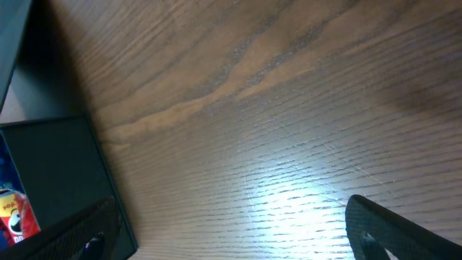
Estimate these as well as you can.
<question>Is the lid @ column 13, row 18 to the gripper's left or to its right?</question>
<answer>left</answer>
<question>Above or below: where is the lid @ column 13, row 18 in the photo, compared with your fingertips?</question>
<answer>above</answer>
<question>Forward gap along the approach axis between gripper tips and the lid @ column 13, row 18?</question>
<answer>265 mm</answer>
